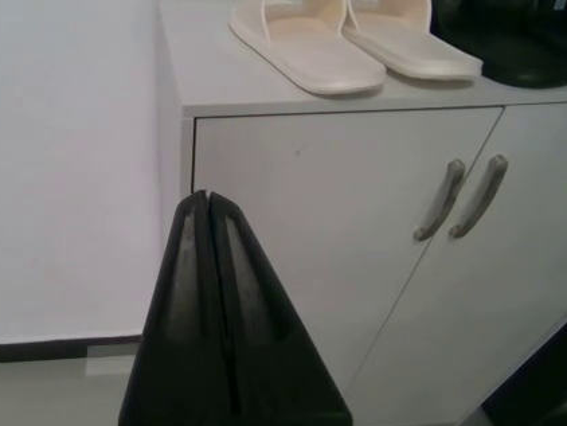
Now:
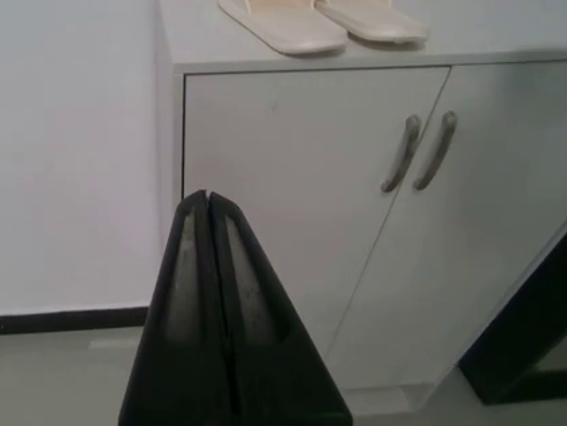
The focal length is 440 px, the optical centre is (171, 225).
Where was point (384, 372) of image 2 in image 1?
[402, 415]
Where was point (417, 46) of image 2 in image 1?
[465, 84]
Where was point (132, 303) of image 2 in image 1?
[128, 331]
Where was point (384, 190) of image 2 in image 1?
[418, 238]
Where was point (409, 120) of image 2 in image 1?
[451, 164]
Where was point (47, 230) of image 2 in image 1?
[40, 259]
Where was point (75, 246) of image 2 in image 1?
[71, 275]
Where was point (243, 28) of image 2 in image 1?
[261, 59]
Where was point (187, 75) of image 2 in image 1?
[198, 119]
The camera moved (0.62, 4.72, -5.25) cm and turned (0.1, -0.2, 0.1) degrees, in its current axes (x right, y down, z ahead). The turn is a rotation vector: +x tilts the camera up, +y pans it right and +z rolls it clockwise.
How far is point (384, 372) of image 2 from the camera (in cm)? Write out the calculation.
Match in image 1: (402, 415)
Lens distortion: small
With the camera's turn undone = (402, 415) rotated by (-0.1, 0.2, -0.1) degrees = (404, 416)
Parallax in y = 416 - 372 = 44 px
Pixels from centre = 416 - 225 = 191 px
Depth = (focal length * move down - pixels from centre * move ahead) / parallax = (440 * 4.72 - 191 * (-5.25)) / 44 = (2076.8 - (-1002.75)) / 44 = 3079.55 / 44 = 70.0 cm
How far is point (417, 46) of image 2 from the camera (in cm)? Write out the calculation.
Match in image 1: (465, 84)
Lens distortion: small
With the camera's turn undone = (465, 84) rotated by (-0.1, 0.2, -0.1) degrees = (467, 84)
Parallax in x = 467 - 417 = 50 px
Pixels from centre = 467 - 171 = 296 px
Depth = (focal length * move right - pixels from centre * move ahead) / parallax = (440 * 0.62 - 296 * (-5.25)) / 50 = (272.8 - (-1554)) / 50 = 1826.8 / 50 = 36.5 cm
